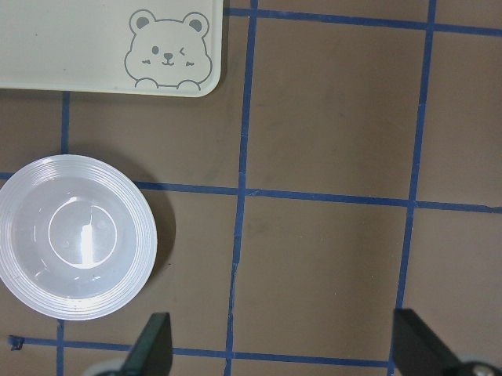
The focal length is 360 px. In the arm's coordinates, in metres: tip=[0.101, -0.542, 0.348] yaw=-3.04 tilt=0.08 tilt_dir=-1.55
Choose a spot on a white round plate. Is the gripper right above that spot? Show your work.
White round plate: pixel (74, 237)
Going straight down, the gripper lands at: (260, 220)
Gap right in the image ≈ -0.258 m
Gap up in the image ≈ -0.018 m
Image right, in the arm's axes = (cos(yaw), sin(yaw)) = (cos(-3.04), sin(-3.04)) = (-0.995, -0.101)
Image up, in the arm's axes = (-sin(yaw), cos(yaw)) = (0.101, -0.995)
Move = gap right × image right + gap up × image up = -0.258 × (-0.995, -0.101) + (-0.018) × (0.101, -0.995) = (0.255, 0.044) m
Goal = tip + move = (0.101, -0.542) + (0.255, 0.044) = (0.356, -0.498) m
Distance to move = √(0.255² + 0.044²) = 0.259 m
Lined up (within 0.02 m)? 0.259 ≥ 0.02, so no
